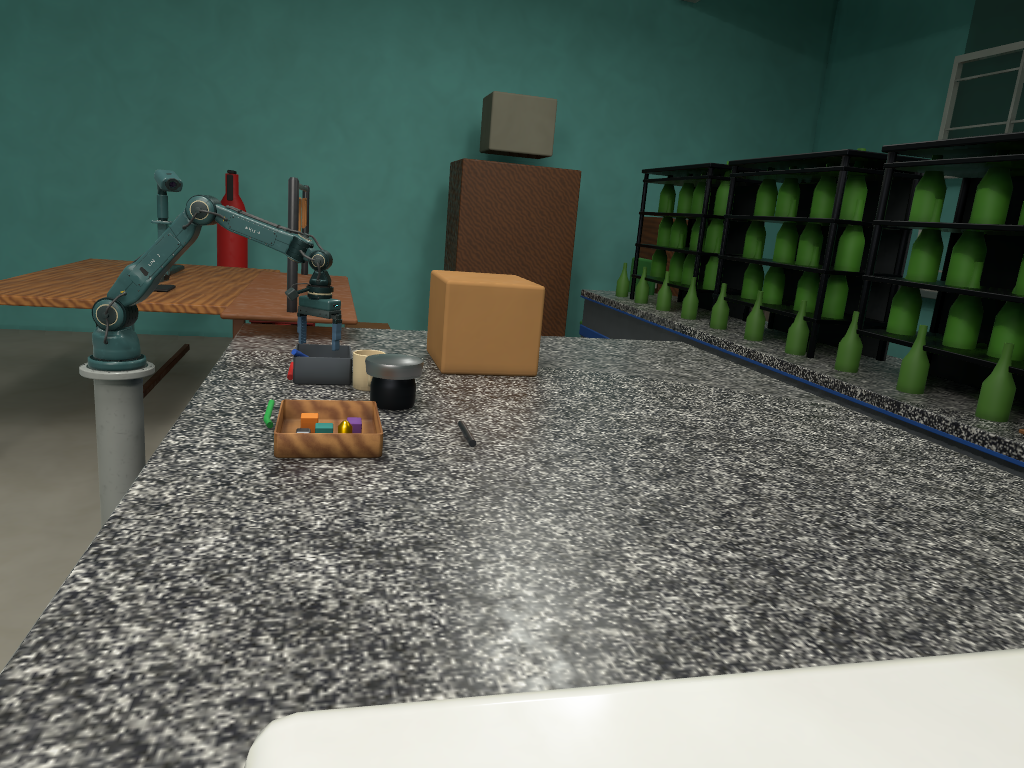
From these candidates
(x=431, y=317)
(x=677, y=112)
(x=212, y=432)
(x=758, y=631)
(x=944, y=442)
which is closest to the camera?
(x=758, y=631)

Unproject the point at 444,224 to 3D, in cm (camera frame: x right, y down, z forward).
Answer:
(-68.9, -162.8, 729.8)

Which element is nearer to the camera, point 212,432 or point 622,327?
point 212,432

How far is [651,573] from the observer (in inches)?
39.86

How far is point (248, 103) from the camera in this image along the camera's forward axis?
6.61 meters

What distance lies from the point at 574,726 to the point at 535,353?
1636mm

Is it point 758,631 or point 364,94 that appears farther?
point 364,94

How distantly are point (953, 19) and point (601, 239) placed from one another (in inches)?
143.39

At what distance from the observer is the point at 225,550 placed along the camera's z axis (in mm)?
974

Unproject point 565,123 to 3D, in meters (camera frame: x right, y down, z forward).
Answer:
(0.550, -2.676, 7.345)

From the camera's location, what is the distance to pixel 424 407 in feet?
5.77

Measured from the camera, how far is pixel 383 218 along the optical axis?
714.0 centimetres

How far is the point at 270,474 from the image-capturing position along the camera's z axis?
49.33 inches

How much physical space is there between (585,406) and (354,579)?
3.507 feet

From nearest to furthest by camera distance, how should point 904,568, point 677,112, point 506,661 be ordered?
point 506,661 < point 904,568 < point 677,112

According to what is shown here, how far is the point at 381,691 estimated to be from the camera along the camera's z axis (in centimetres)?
71.9

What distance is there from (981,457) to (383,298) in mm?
5835

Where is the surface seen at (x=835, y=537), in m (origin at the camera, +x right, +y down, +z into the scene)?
(0.539, 0.256, 1.191)

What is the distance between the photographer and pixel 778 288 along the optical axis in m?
4.02

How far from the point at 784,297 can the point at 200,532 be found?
4.07 meters

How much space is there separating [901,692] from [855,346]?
281.6 cm

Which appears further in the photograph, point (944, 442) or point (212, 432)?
point (944, 442)

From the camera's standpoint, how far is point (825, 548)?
3.756 feet
